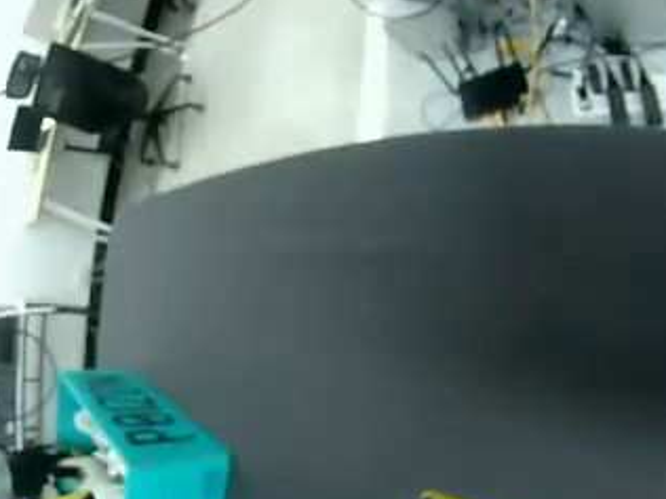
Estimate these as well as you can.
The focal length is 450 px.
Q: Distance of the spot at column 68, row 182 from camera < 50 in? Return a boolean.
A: False
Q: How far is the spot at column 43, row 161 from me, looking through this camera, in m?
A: 2.336 m.
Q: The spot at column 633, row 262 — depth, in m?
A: 0.281 m.
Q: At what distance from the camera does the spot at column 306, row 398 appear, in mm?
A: 478 mm.
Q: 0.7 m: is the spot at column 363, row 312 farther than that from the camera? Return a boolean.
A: False
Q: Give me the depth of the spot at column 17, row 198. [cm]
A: 256.3 cm.
